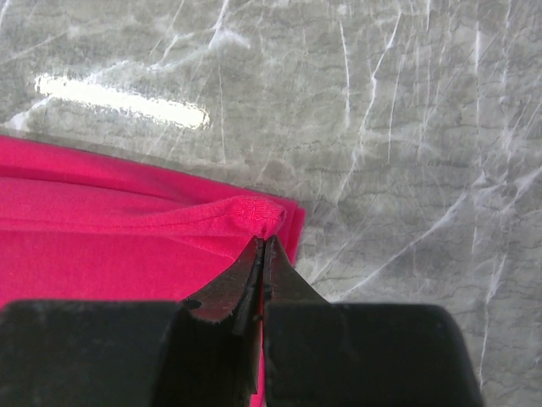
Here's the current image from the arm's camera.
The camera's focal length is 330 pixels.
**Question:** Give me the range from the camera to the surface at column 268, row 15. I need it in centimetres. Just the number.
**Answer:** 18.7

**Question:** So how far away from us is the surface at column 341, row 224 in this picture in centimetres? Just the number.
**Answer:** 20.4

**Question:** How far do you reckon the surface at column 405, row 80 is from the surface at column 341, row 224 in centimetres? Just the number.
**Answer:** 9.1

